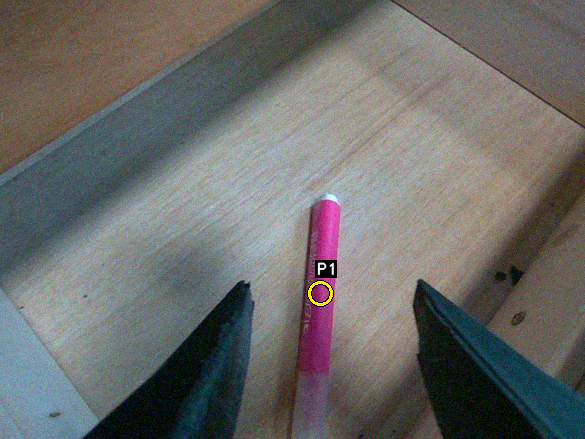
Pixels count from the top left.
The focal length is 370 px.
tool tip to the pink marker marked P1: 3.8 inches
